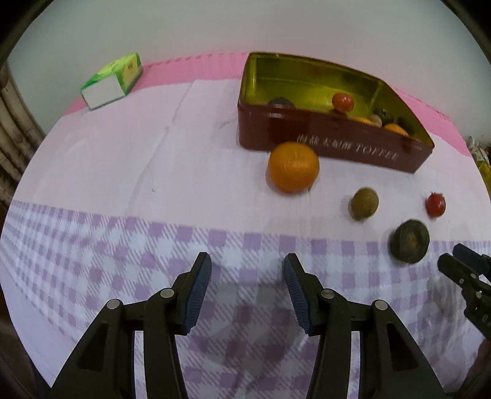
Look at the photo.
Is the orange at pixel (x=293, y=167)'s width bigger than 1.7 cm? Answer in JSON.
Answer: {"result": true}
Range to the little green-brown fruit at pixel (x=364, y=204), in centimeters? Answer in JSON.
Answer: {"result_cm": 12.7}
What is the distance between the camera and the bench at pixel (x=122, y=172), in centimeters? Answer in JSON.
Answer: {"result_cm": 16.2}
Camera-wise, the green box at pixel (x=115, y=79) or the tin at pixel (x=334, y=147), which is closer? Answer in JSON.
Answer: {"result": "tin"}
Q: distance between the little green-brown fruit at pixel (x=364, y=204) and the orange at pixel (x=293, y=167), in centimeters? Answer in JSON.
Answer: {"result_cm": 6.4}
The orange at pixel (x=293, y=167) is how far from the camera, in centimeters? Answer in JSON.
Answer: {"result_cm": 12.9}
